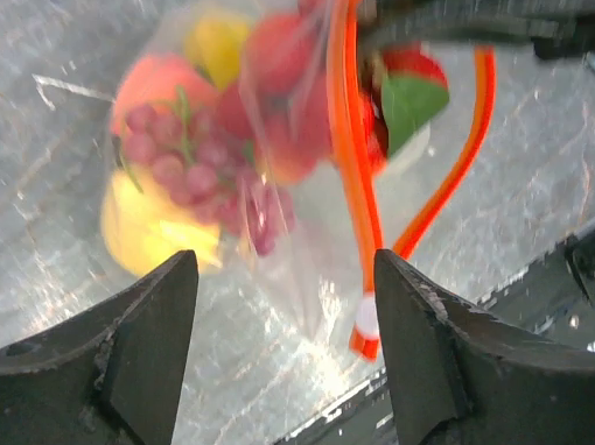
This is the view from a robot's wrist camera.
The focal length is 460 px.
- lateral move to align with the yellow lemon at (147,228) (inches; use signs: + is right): -3
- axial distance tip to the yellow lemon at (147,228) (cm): 8
